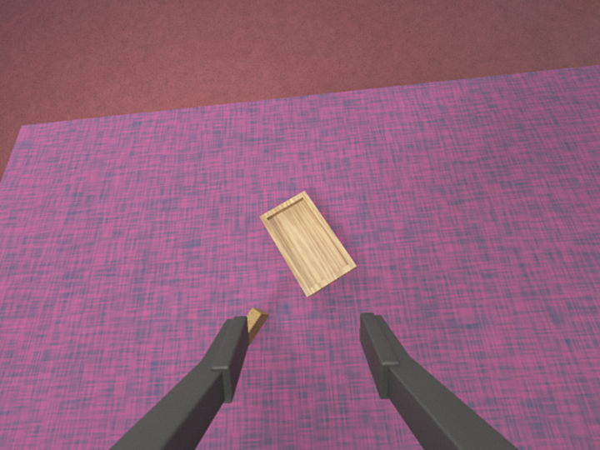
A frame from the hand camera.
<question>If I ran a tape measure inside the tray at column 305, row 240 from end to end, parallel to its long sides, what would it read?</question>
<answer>9.3 cm</answer>
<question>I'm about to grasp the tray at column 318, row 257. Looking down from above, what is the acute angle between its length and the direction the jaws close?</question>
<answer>61°</answer>
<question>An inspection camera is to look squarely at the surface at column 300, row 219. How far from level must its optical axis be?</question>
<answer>90°</answer>
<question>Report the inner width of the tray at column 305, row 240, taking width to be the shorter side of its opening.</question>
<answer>4.9 cm</answer>
